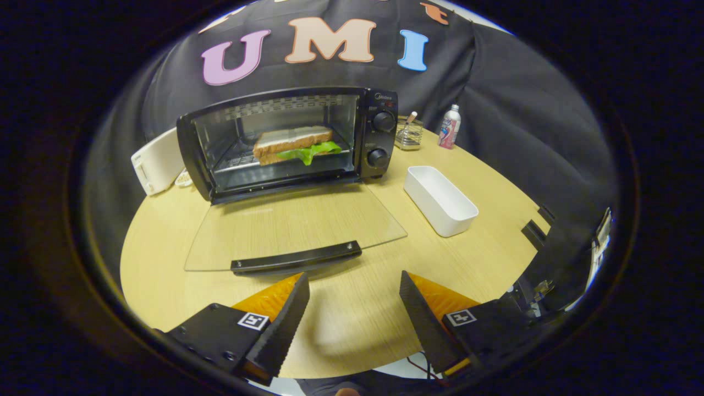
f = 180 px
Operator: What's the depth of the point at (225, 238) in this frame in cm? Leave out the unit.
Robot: 21.7
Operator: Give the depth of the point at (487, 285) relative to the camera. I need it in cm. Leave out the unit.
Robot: 18.5
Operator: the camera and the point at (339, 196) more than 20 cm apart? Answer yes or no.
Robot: yes
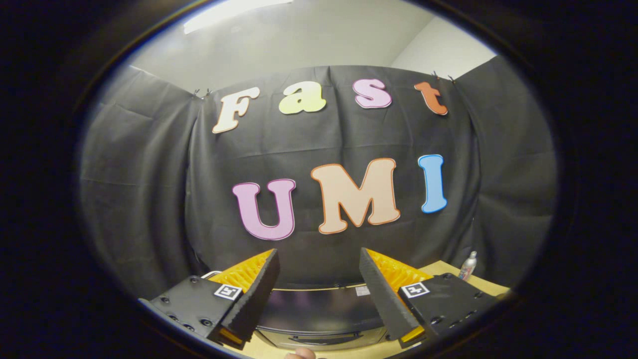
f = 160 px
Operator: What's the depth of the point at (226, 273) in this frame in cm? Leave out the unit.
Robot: 8.2
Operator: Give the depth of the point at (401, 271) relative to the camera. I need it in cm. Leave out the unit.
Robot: 8.9
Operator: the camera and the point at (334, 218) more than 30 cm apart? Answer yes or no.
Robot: yes
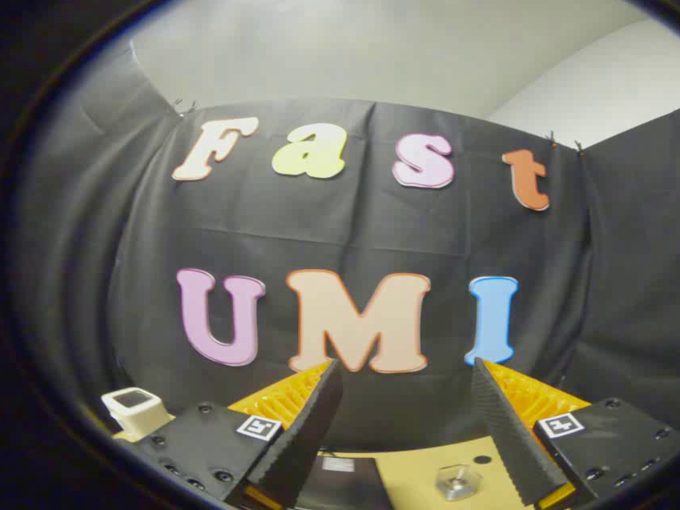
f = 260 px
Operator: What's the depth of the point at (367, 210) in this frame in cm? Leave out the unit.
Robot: 71.1
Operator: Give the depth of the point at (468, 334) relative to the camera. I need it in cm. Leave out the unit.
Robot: 61.8
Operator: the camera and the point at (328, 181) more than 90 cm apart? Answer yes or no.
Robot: no
